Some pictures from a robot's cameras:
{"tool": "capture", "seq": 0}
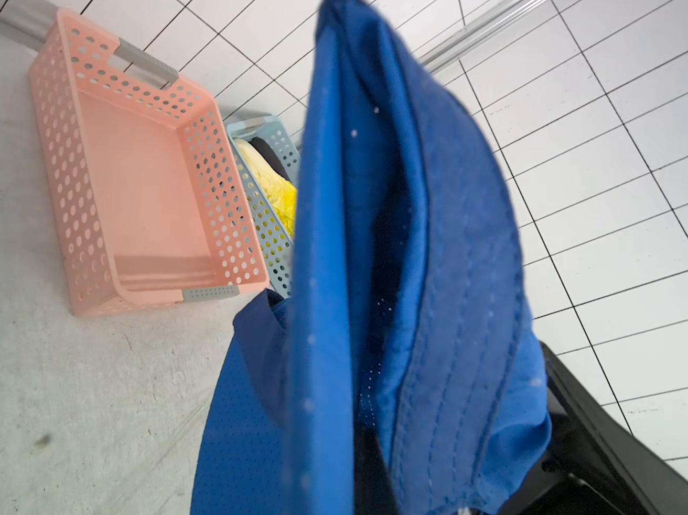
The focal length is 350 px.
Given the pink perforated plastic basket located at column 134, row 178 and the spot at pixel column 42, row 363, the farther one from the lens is the pink perforated plastic basket located at column 134, row 178.
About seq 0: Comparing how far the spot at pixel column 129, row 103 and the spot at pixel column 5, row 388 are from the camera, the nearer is the spot at pixel column 5, row 388.
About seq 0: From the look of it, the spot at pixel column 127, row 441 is 328 mm from the camera.
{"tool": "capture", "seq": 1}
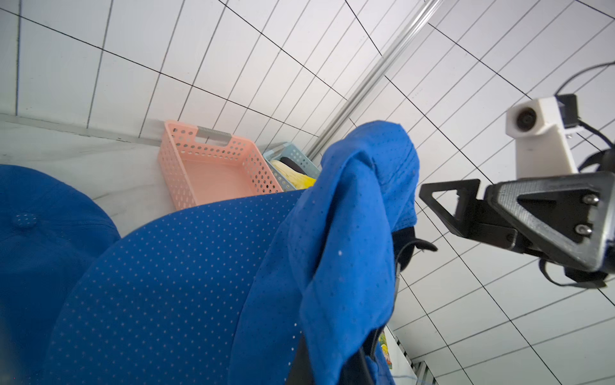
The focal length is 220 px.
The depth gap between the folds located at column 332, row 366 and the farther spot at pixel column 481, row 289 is 469 mm.
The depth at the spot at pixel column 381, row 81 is 690 mm.
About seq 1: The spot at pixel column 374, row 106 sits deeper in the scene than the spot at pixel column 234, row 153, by 151 mm.
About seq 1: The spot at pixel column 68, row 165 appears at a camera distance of 328 mm.
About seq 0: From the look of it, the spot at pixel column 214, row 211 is 500 mm from the camera.
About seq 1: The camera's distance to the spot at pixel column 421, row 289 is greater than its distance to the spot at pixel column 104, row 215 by 351 mm.
